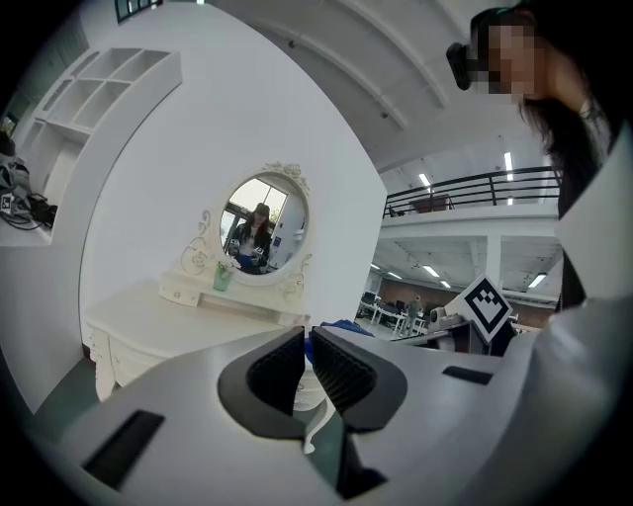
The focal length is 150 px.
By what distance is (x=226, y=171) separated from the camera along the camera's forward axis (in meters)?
0.62

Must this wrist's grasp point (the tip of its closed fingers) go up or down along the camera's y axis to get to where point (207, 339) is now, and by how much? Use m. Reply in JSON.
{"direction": "down", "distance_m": 0.220}

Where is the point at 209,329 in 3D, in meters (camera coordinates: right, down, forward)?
(-0.357, 0.270, 0.417)

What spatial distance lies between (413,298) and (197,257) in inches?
248.59

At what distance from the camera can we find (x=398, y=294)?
526.9 cm

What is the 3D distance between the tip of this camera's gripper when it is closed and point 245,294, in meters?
0.70

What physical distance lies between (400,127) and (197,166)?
16.008 feet

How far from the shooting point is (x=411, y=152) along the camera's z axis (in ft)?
10.72

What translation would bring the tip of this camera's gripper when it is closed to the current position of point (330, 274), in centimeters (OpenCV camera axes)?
(10.8, 9.8, 86.0)

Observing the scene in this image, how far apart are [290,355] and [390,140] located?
517.9 centimetres

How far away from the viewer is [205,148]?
0.55 meters

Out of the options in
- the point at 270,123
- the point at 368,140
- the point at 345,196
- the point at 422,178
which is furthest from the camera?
the point at 422,178

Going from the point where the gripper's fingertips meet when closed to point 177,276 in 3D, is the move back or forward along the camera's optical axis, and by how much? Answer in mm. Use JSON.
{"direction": "forward", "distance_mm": 393}

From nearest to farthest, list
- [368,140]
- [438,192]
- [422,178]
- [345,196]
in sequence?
[345,196]
[438,192]
[368,140]
[422,178]

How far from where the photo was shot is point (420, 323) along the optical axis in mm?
4551

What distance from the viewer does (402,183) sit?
4842 millimetres

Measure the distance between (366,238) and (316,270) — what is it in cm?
52.3

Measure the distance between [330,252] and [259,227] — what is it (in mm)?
464

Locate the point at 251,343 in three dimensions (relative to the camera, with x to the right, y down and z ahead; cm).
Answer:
(-3.5, 5.3, 7.4)

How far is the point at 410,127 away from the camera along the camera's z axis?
9.496 feet

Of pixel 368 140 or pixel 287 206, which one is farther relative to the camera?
pixel 368 140

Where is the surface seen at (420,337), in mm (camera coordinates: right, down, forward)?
(124, 100, 136)

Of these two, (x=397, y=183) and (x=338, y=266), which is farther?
(x=397, y=183)

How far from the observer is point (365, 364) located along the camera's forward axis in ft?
0.19

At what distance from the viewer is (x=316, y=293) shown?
35.93 inches

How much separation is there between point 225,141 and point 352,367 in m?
0.94

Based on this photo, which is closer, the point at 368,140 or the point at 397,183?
the point at 368,140
